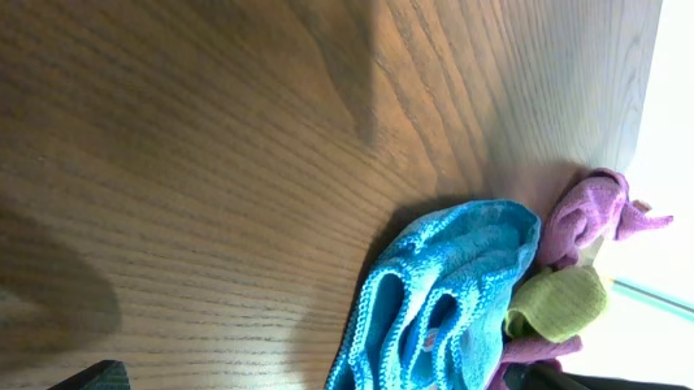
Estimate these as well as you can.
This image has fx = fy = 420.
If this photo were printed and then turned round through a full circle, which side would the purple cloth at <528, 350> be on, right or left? Right
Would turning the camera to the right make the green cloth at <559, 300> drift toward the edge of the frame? No
